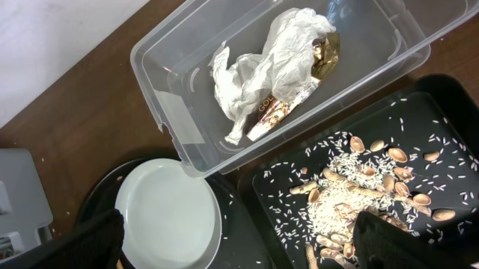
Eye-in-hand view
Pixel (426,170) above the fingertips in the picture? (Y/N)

Y.

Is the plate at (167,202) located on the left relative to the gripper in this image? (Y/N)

Y

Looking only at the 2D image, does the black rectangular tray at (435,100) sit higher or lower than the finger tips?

In the 2D image, the black rectangular tray at (435,100) appears higher than the finger tips.

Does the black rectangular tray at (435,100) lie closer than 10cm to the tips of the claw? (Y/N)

N

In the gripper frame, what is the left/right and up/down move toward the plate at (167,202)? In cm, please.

Move 11.3cm to the left and 18.8cm down.

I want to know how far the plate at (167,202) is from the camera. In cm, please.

38.5cm or so.

